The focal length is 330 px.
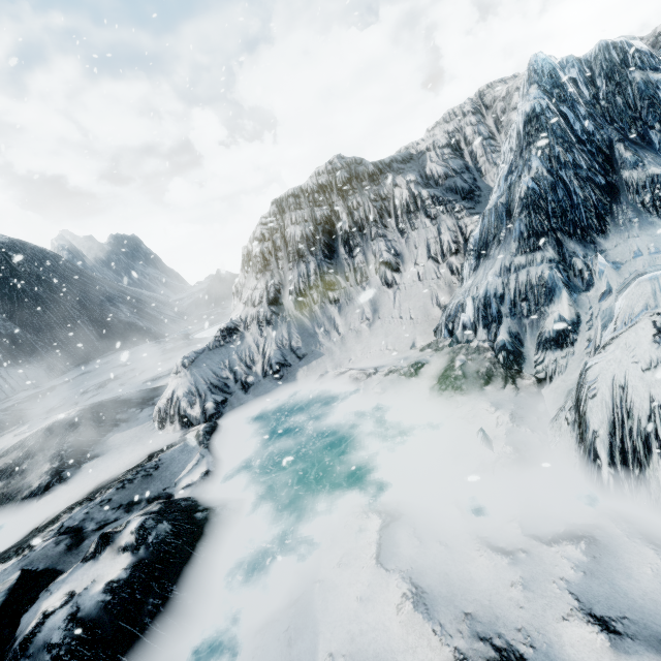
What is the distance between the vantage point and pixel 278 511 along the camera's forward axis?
4203 millimetres

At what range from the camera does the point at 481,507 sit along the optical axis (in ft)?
10.6

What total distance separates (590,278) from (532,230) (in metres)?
1.40

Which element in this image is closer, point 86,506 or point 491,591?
point 491,591

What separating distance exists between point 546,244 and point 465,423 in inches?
146

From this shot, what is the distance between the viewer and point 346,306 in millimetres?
8977

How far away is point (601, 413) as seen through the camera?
124 inches

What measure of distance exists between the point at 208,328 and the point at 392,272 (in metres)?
17.5

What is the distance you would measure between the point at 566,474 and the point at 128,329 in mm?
27969

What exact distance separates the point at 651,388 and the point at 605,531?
1280mm

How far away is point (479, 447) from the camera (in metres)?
3.87

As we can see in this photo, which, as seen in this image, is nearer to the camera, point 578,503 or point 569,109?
point 578,503

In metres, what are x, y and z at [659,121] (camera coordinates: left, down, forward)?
(-6.28, -3.99, 6.31)

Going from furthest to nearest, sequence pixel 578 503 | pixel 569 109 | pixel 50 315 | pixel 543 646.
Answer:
pixel 50 315, pixel 569 109, pixel 578 503, pixel 543 646

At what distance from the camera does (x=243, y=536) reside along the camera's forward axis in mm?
3898

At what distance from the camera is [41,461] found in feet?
23.8

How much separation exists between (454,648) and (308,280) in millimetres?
8341

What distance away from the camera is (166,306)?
32.4 m

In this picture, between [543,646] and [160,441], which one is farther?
[160,441]

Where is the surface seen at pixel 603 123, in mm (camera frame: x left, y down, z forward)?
(-5628, -4266, 6809)

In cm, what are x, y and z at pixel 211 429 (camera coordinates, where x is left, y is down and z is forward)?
(232, 192, 644)

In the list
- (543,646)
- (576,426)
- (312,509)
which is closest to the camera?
(543,646)

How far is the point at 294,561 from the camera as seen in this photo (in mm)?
3352
